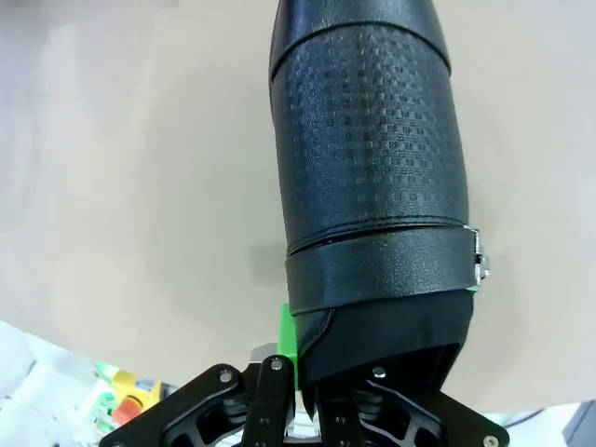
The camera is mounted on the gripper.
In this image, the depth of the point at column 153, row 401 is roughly 41 cm.
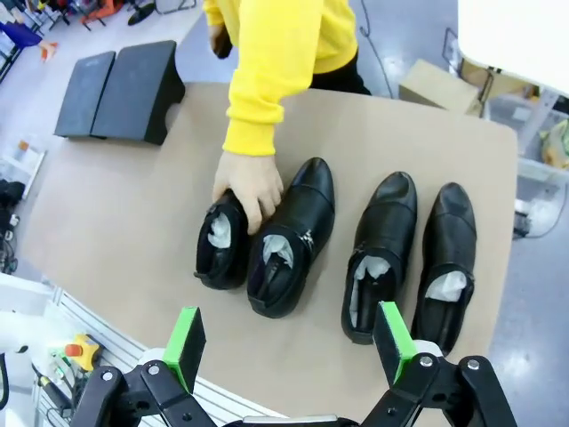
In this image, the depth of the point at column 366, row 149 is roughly 55 cm.
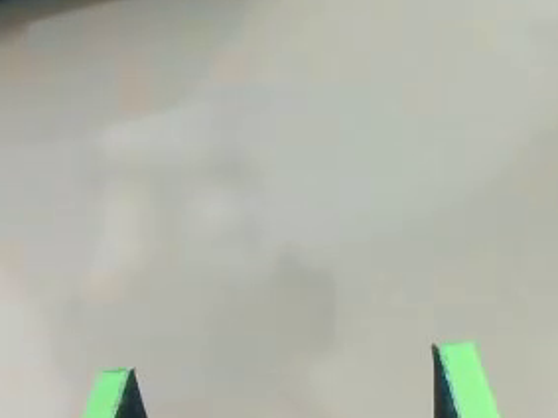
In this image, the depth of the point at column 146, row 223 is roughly 39 cm.
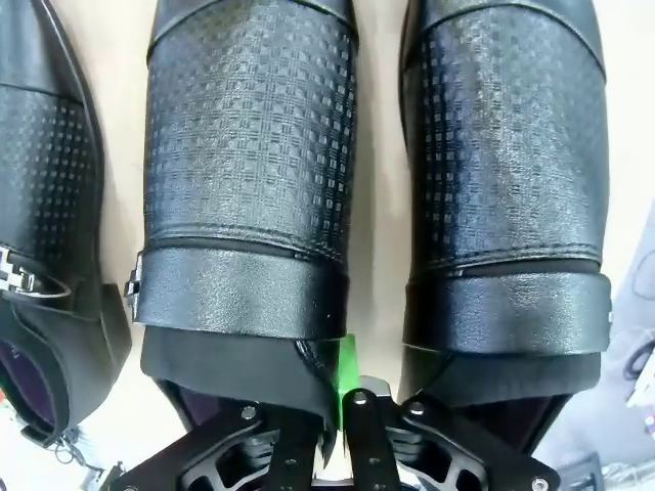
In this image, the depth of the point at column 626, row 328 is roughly 124 cm.
